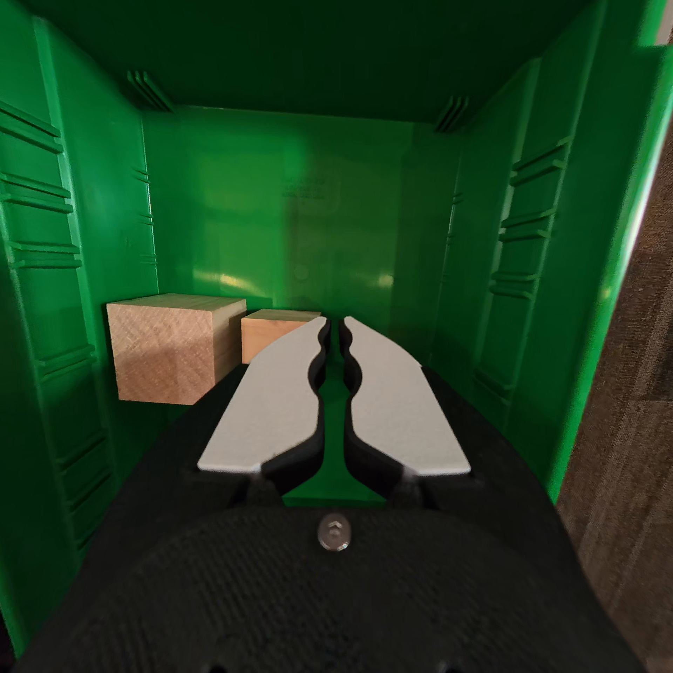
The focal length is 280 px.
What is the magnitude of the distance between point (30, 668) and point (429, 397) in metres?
0.088

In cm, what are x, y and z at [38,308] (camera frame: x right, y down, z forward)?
(-12.1, -1.1, 11.5)

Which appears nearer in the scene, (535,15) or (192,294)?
(535,15)

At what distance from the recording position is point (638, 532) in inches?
44.56

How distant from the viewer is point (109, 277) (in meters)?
0.145

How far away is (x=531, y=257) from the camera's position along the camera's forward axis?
0.366 ft

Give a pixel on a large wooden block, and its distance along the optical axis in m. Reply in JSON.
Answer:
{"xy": [164, 349], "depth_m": 0.138}

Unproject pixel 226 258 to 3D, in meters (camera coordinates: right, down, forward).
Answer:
(-0.069, -0.049, 0.176)

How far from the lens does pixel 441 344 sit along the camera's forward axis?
180 mm

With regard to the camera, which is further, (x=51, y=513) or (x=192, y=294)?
(x=192, y=294)

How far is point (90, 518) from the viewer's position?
14.6 cm

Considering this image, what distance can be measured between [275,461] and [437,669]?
0.140ft

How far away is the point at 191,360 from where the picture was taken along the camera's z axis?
140 millimetres

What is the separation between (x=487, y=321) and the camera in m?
0.138

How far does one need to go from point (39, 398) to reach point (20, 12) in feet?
0.474

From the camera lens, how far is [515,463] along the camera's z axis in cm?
6.7

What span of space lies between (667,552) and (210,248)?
6.494 feet

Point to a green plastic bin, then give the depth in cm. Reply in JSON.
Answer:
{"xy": [91, 255], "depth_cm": 13.4}

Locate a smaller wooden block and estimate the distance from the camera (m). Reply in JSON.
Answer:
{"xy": [271, 331], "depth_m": 0.145}

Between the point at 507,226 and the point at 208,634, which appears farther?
the point at 507,226
